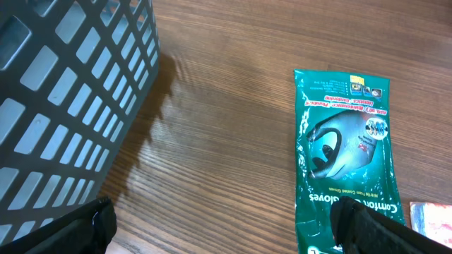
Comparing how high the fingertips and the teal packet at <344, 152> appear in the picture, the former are lower.
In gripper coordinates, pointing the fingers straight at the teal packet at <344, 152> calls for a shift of 15.4 centimeters to the right and 8.8 centimeters down.
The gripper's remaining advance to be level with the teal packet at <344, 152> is 18.3 centimeters.
